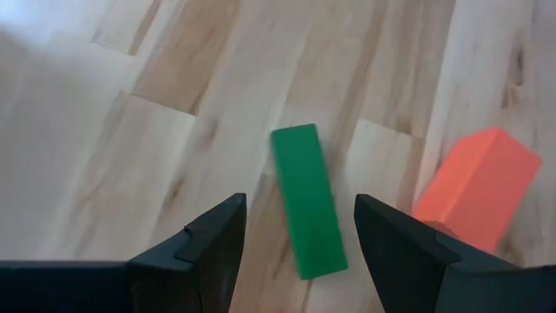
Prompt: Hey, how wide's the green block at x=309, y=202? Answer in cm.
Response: around 2.5 centimeters

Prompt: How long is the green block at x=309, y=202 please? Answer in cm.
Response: around 7.5 centimeters

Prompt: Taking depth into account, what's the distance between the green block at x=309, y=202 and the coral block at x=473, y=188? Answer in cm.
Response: around 7.9 centimeters

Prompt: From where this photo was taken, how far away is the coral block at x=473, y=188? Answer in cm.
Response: around 13.4 centimeters

